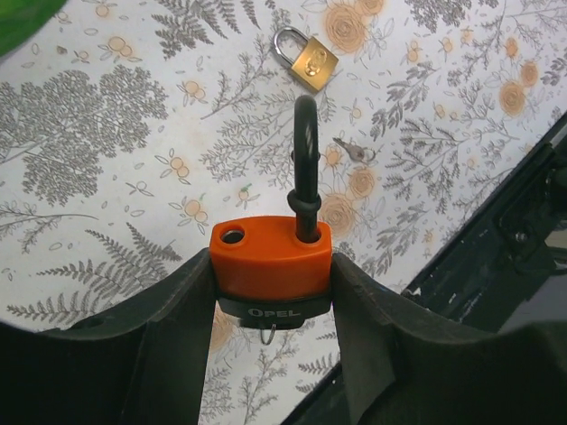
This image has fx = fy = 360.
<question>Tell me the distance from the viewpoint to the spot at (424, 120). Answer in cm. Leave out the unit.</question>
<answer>35.9</answer>
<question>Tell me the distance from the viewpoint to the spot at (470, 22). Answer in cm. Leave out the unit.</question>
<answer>37.7</answer>
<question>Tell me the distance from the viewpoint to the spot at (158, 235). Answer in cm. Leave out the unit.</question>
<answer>27.1</answer>
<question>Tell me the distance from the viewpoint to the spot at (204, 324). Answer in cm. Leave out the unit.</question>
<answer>12.5</answer>
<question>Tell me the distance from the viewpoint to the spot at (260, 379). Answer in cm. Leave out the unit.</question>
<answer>30.4</answer>
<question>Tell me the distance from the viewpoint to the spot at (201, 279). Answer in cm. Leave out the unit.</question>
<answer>11.9</answer>
